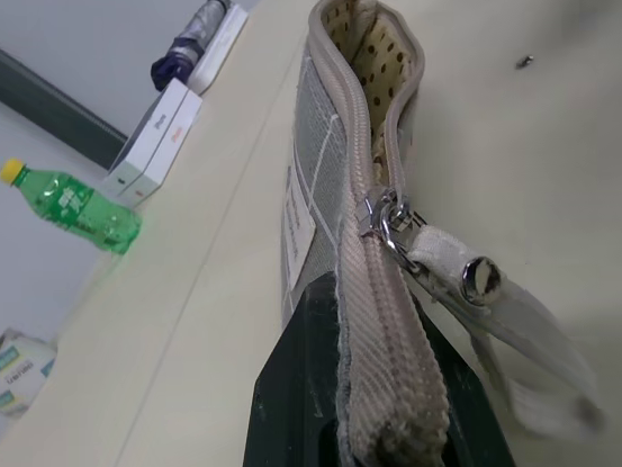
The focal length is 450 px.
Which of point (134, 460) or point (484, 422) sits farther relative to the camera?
point (134, 460)

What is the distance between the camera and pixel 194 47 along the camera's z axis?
663 mm

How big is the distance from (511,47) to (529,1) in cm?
2.9

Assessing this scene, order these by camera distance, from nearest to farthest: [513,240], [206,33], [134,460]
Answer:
[513,240] < [134,460] < [206,33]

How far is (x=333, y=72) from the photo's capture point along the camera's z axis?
0.383 ft

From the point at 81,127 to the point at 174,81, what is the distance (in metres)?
0.365

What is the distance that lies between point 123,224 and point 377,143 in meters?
0.474

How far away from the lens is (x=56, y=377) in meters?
0.459

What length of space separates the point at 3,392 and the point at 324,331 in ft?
1.765

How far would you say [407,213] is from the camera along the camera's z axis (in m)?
0.073

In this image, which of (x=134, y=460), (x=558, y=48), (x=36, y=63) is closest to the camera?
(x=558, y=48)

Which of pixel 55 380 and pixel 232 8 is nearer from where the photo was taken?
pixel 55 380

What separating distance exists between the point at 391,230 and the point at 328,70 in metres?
0.064

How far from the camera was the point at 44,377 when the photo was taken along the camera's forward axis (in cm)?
48.1

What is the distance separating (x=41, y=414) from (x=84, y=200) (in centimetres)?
22.5

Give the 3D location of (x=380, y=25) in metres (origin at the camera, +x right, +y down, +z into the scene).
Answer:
(0.023, -0.069, 0.148)

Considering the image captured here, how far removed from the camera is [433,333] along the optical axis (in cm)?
6.7

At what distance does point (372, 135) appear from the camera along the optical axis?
0.332ft

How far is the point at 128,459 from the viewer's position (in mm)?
251

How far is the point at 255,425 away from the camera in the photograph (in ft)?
0.197

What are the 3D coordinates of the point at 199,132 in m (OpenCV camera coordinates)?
(-0.140, -0.126, 0.557)

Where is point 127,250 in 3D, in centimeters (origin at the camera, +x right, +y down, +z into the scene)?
(-21.6, 2.0, 51.7)

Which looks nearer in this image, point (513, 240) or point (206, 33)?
point (513, 240)
